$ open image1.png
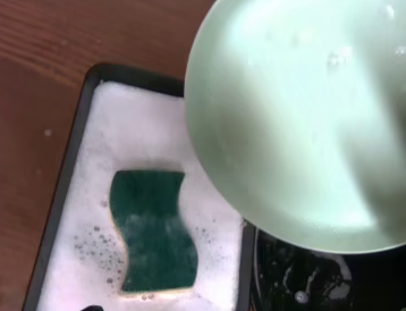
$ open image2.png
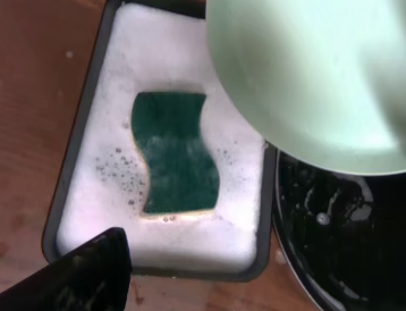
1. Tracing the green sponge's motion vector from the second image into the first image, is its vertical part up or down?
down
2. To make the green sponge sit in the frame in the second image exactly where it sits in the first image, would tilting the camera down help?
no
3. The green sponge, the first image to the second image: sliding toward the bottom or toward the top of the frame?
toward the top
